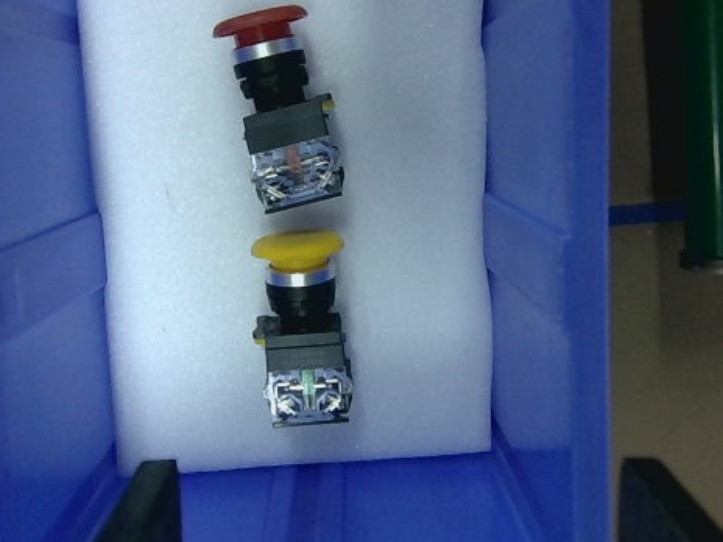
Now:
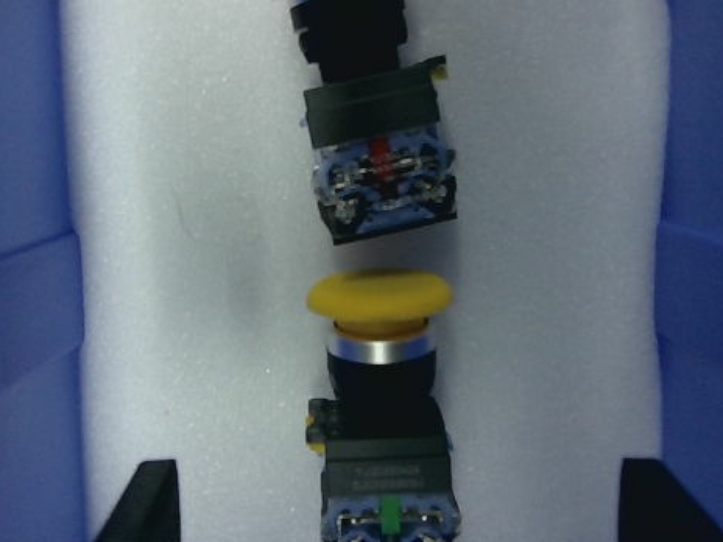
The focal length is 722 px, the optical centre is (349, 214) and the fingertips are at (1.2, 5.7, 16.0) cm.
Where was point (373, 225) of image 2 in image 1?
[289, 200]
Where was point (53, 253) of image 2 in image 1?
[86, 225]
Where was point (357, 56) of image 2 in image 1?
[277, 94]
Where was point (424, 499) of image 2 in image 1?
[328, 371]
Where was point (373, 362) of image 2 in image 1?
[293, 286]
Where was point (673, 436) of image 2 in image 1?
[496, 334]
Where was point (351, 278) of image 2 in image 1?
[280, 235]
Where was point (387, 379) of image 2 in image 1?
[303, 296]
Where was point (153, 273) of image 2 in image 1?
[151, 237]
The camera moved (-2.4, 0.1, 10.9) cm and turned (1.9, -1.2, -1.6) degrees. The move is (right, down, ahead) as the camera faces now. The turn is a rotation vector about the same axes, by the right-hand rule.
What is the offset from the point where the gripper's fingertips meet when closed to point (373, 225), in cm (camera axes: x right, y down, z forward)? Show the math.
In image 1: (289, 200)
Lens distortion: small
With the camera's turn undone = (289, 200) rotated by (-1.9, 1.2, 1.6) degrees = (304, 222)
Parallax in x = 304 - 373 = -69 px
Pixels from centre = 304 - 349 = -45 px
Depth = (focal length × move right - pixels from centre × move ahead) / parallax = (722 × (-2.4) - (-45) × 10.9) / (-69) = (-1732.8 - (-490.5)) / (-69) = -1242.3 / (-69) = 18.0 cm
Right of the camera = (x - centre x) × depth / focal length = (373 - 349) × 18.0 / 722 = 0.6 cm
Down from the camera = (y - centre y) × depth / focal length = (225 - 214) × 18.0 / 722 = 0.3 cm
From the fingertips = (right, down, depth) - fingertips = (0.6, 0.3, 18.0) - (1.2, 5.7, 16.0) = (-0.6, -5.4, 2.0) cm
Between the fingers? no
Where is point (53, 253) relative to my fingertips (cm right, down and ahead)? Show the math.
In image 1: (86, 225)
Lens distortion: small
With the camera's turn undone = (86, 225) rotated by (-1.9, 1.2, 1.6) degrees = (102, 242)
Parallax in x = 102 - 53 = 49 px
Pixels from centre = 102 - 349 = -247 px
Depth = (focal length × move right - pixels from centre × move ahead) / parallax = (722 × (-2.4) - (-247) × 10.9) / 49 = (-1732.8 - (-2692.3)) / 49 = 959.5 / 49 = 19.6 cm
Right of the camera = (x - centre x) × depth / focal length = (53 - 349) × 19.6 / 722 = -8.0 cm
Down from the camera = (y - centre y) × depth / focal length = (253 - 214) × 19.6 / 722 = 1.1 cm
From the fingertips = (right, down, depth) - fingertips = (-8.0, 1.1, 19.6) - (1.2, 5.7, 16.0) = (-9.2, -4.6, 3.6) cm
Between the fingers? no
